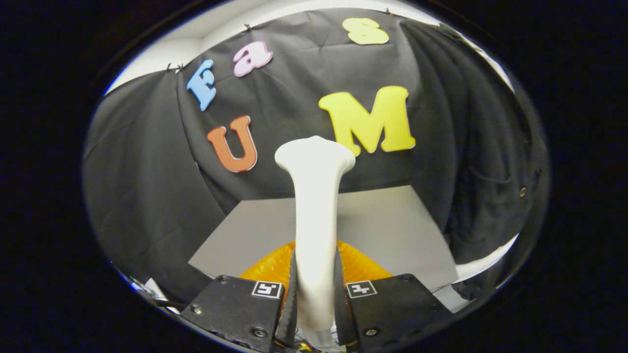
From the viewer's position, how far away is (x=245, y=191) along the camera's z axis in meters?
0.840

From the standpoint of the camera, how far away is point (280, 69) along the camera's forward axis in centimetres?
52.5

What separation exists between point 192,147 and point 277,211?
0.765 metres

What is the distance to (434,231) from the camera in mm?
236

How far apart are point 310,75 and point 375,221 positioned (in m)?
0.672

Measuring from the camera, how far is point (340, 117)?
607 millimetres

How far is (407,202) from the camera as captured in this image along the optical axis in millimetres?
347

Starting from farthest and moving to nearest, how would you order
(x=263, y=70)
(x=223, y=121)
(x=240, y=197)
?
(x=240, y=197) → (x=223, y=121) → (x=263, y=70)

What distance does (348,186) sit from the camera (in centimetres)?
74.7

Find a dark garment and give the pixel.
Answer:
(485, 162)

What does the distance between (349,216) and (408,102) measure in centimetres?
60.0

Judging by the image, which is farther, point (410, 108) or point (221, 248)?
point (410, 108)

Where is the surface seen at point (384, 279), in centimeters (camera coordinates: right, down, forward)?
(3.7, 6.5, 6.5)

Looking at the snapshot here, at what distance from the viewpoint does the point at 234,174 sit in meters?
0.798

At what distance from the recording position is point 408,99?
514 mm

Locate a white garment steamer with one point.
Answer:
[314, 216]

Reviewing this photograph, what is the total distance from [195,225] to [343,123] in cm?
99.5

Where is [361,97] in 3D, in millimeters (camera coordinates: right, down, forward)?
(179, -389, 553)
